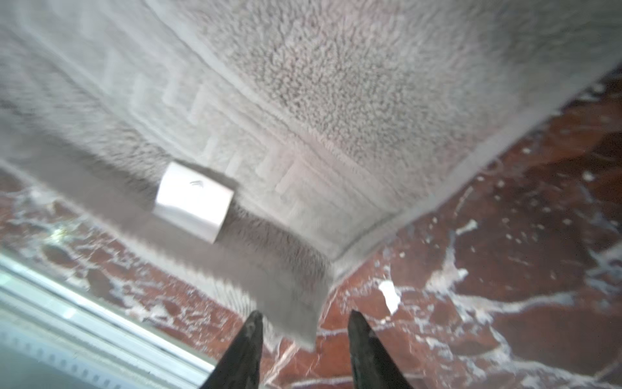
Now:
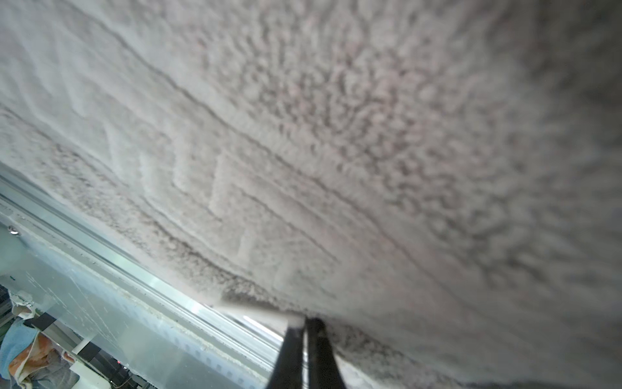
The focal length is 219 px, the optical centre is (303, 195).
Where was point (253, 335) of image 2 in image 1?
[124, 332]
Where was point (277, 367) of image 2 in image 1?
moved
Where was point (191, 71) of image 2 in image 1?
moved
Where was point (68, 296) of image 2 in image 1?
out of view
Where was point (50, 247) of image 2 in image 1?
out of view
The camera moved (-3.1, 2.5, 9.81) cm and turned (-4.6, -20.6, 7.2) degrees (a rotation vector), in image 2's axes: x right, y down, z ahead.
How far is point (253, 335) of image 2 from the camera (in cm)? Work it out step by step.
In image 1: (124, 332)
Lens distortion: small, but non-square pixels can throw off triangulation
Estimated depth ~ 13.3 cm
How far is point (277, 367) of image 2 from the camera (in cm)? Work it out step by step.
In image 1: it moved, so can't triangulate
Estimated depth ~ 6.5 cm
